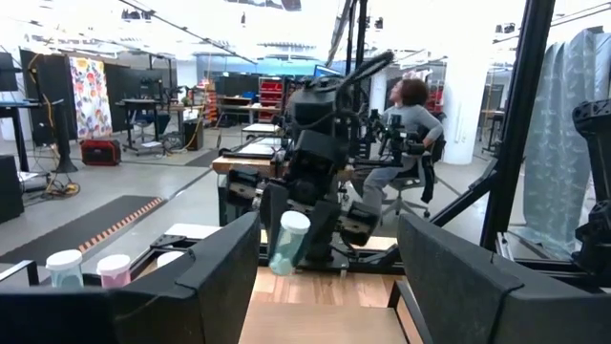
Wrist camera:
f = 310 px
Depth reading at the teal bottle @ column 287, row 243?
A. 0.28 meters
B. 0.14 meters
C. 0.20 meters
A
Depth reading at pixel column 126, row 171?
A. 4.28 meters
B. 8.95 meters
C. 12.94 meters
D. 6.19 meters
A
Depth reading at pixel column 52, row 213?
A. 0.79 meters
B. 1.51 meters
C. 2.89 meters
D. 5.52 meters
C
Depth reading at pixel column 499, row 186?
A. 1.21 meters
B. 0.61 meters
B
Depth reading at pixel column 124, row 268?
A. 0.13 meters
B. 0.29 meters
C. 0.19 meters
B
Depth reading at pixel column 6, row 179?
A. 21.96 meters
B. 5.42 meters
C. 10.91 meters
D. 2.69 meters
D
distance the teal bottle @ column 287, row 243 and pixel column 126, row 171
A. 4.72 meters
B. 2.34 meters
A
